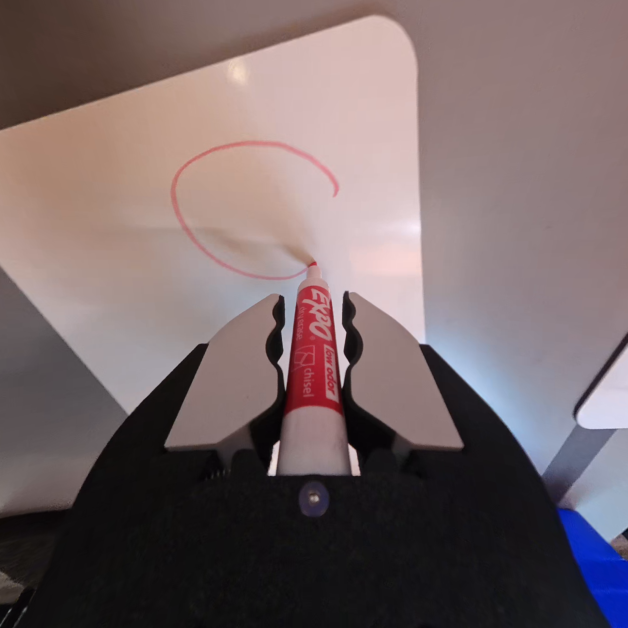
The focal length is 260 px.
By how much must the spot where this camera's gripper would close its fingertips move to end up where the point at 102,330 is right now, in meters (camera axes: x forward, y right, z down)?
(0.024, -0.135, 0.019)

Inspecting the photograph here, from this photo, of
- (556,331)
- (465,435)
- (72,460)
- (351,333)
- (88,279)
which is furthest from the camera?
(72,460)

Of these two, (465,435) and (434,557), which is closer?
(434,557)

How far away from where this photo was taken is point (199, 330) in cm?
17.3

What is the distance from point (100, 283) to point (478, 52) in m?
0.223

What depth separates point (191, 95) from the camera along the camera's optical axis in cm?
11.6

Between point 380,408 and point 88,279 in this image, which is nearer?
point 380,408

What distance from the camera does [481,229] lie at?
0.509ft

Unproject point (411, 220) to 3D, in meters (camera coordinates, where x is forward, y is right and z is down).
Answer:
(0.149, 0.055, -0.053)

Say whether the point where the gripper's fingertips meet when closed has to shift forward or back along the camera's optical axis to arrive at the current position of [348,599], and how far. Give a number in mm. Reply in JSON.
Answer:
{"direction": "back", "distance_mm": 106}

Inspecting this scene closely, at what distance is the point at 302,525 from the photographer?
4.6 cm

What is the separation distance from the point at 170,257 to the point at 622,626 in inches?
18.67

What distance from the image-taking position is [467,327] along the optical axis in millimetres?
188

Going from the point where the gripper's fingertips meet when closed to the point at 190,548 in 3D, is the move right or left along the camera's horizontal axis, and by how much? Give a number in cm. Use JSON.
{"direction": "left", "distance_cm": 2.0}

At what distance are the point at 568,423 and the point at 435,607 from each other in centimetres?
31.3

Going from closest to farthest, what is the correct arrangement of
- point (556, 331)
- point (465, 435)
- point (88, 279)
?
point (465, 435)
point (88, 279)
point (556, 331)

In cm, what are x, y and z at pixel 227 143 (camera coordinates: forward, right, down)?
(12.6, -4.1, -8.1)

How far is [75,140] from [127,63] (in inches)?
1.64

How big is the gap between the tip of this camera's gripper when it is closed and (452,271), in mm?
92

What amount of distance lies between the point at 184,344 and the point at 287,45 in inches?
6.59

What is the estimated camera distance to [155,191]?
0.437ft

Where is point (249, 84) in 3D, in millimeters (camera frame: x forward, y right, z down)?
(116, -28, -101)

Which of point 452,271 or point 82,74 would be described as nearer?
point 82,74

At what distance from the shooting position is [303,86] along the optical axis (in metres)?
0.118

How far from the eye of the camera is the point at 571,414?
243 mm

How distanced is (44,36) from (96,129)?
0.032 metres

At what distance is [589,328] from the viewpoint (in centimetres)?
19.6
